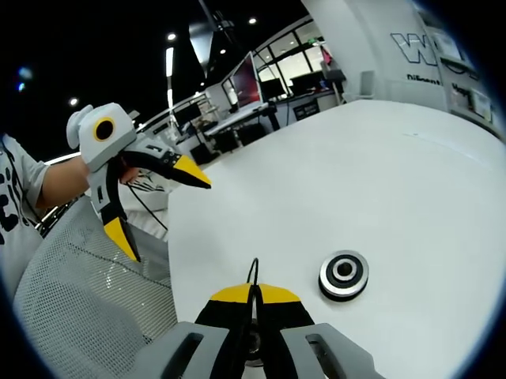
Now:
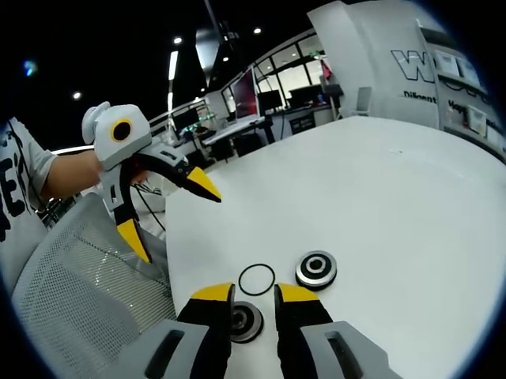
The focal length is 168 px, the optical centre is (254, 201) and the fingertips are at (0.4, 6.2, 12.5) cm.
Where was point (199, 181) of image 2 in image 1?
[186, 169]
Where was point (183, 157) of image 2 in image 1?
[169, 148]
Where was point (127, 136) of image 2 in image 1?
[110, 135]
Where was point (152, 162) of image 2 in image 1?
[138, 157]
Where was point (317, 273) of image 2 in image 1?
[346, 281]
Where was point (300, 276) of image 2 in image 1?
[324, 284]
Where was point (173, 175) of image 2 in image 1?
[160, 167]
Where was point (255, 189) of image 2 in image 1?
[262, 178]
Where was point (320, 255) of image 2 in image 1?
[349, 256]
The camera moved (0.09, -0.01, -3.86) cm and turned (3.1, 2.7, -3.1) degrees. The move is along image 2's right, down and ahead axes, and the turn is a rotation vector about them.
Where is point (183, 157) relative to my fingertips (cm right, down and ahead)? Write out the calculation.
In image 1: (169, 148)
Lens distortion: too large to triangulate
Depth by eye ≈ 19.0 cm
Right of the camera ≈ -8.8 cm
Down from the camera ≈ -5.4 cm
From the fingertips = (right, down, depth) - fingertips = (-8.8, -5.4, 19.0) - (0.4, 6.2, 12.5) = (-9.2, -11.6, 6.5) cm
Between the fingers? no
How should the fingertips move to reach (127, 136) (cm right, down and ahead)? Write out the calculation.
In image 1: (110, 135)
Lens distortion: too large to triangulate
Depth by eye ≈ 14.1 cm
Right of the camera ≈ -14.6 cm
Down from the camera ≈ -7.4 cm
From the fingertips = (right, down, depth) - fingertips = (-14.6, -7.4, 14.1) - (0.4, 6.2, 12.5) = (-15.0, -13.6, 1.6) cm
Between the fingers? no
